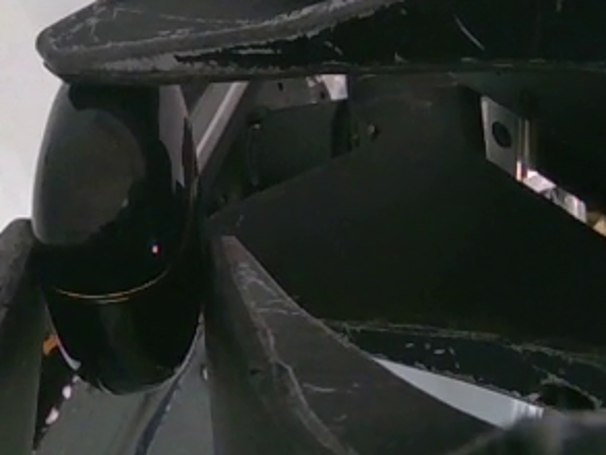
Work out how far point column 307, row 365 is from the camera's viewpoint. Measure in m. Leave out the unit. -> 0.093
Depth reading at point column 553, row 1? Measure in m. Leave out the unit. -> 0.110
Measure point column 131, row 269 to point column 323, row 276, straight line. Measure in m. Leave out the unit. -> 0.047
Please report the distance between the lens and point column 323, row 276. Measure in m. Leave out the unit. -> 0.161
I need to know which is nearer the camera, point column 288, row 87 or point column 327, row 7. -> point column 327, row 7
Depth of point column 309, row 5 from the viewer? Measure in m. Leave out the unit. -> 0.129
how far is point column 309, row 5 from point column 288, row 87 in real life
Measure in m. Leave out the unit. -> 0.431
